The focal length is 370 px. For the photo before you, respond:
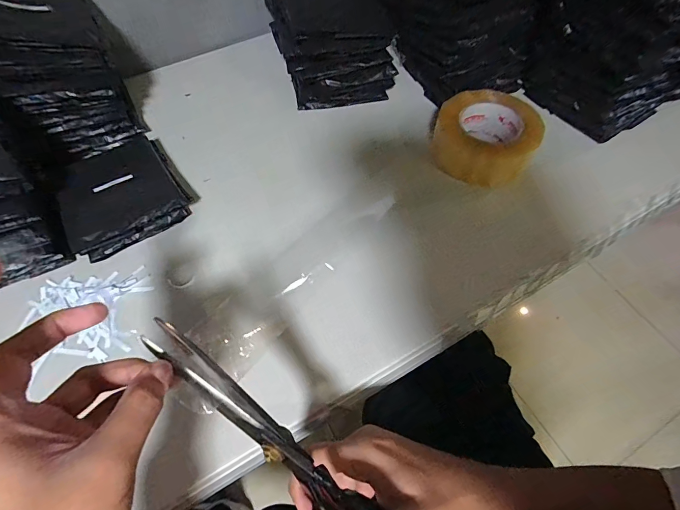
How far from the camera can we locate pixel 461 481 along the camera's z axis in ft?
0.907

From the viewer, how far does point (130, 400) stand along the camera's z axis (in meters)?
0.185

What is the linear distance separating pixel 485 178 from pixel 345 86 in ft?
0.795

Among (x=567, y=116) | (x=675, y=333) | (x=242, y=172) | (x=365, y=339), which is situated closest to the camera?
(x=365, y=339)

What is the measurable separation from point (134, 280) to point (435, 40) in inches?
20.23

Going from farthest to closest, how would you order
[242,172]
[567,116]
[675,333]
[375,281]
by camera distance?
1. [675,333]
2. [567,116]
3. [242,172]
4. [375,281]

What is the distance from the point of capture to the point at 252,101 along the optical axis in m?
0.572

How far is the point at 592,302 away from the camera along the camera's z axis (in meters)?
1.239

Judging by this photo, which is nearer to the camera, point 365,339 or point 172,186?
point 365,339

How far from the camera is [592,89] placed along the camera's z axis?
0.500 metres

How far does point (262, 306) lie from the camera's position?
396mm

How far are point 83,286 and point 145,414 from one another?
0.985 ft

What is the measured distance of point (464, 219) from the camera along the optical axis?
1.560ft

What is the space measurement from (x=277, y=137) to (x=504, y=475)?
0.480 meters

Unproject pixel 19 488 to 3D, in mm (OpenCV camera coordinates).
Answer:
(-131, 95, 151)

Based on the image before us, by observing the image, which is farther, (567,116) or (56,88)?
(567,116)

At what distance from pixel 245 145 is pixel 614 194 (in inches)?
22.25

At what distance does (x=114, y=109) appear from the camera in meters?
0.488

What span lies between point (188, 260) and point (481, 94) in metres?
0.448

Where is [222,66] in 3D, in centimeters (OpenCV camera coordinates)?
(-19.4, -31.0, 60.8)

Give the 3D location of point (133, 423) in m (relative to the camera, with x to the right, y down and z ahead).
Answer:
(-0.099, 0.081, 0.177)

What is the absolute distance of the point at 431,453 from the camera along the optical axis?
0.296 metres

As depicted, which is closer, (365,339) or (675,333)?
(365,339)
